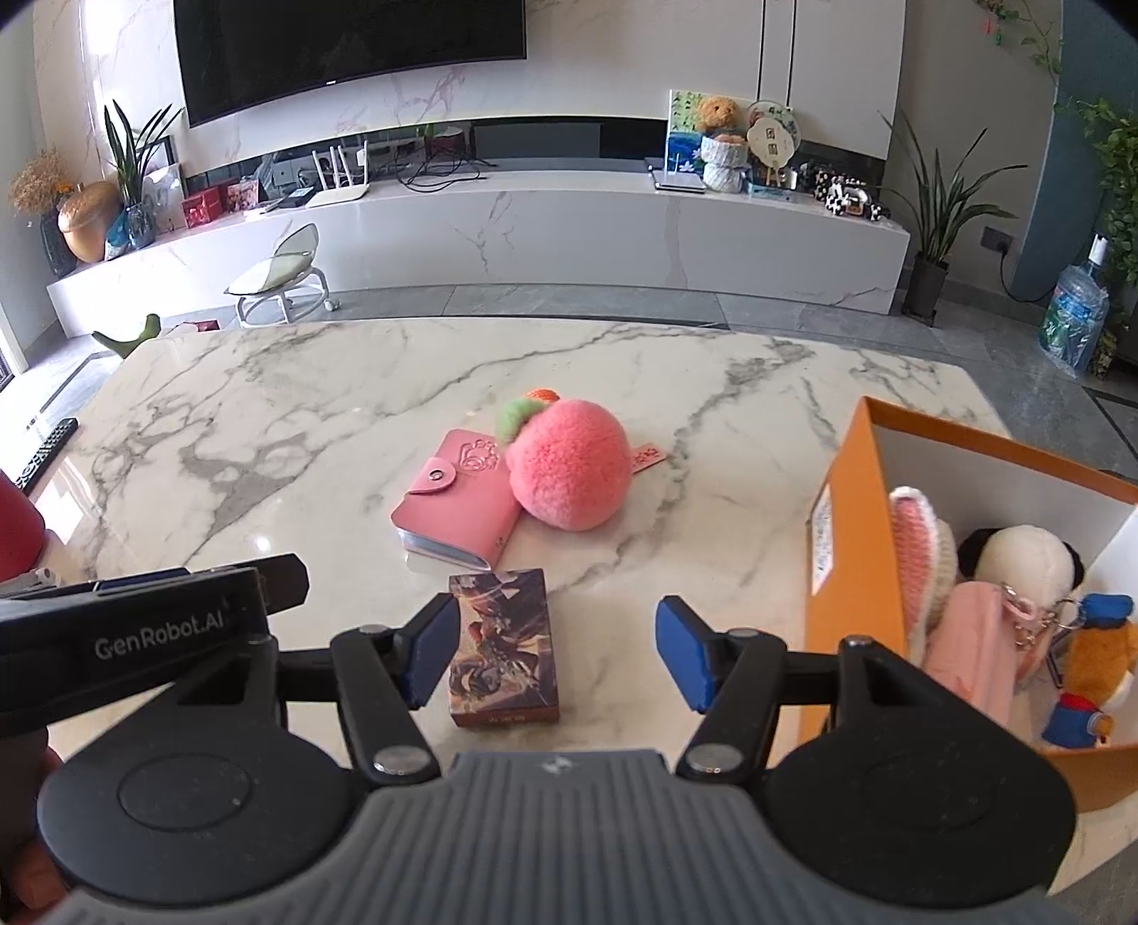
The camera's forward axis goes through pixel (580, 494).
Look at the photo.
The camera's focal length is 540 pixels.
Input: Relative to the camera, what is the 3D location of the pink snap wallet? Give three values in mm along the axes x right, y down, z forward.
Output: -65, 17, 342
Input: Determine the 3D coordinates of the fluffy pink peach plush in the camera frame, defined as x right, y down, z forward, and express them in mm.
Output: 8, -5, 310
